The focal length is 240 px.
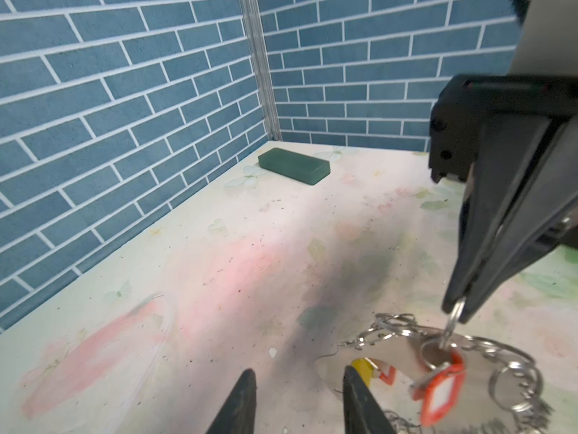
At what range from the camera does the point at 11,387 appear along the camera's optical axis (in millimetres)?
303

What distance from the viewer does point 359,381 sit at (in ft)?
0.254

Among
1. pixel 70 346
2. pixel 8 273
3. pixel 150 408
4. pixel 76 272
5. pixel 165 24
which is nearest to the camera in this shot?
pixel 150 408

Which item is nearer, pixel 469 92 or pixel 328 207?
pixel 469 92

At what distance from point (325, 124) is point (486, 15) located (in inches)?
15.27

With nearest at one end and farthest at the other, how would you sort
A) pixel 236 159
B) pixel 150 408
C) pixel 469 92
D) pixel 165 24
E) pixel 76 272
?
pixel 469 92
pixel 150 408
pixel 76 272
pixel 165 24
pixel 236 159

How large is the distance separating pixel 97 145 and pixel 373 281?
1.722ft

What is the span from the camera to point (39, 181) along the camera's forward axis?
411 mm

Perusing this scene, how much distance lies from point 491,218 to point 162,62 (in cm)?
62.6

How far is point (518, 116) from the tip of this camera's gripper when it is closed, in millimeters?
134

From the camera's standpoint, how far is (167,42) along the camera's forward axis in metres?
0.535

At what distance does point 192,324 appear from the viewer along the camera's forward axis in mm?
325

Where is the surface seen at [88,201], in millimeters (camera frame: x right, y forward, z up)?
(-371, 466, 25)

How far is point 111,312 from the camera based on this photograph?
36.8 cm

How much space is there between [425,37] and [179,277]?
2.109ft

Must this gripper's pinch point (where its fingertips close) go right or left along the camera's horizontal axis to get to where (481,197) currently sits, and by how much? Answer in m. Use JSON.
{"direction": "right", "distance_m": 0.079}

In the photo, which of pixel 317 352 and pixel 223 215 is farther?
pixel 223 215

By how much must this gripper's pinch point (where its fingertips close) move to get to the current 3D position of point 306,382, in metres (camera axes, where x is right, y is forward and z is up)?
(0.017, 0.153, -0.103)

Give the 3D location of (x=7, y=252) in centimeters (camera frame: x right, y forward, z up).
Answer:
(-44.0, 39.1, -5.2)

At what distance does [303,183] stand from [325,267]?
24.2cm

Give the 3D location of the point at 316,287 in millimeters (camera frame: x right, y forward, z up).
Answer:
(39, 332, -93)

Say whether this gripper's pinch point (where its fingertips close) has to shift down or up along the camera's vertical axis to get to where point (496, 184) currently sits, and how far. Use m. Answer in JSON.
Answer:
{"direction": "up", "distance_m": 0.071}

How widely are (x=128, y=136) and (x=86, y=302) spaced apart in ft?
0.966

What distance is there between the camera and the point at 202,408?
242 mm

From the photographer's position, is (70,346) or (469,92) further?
(70,346)

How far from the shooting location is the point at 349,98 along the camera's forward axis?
668 millimetres

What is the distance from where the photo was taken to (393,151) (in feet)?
1.983
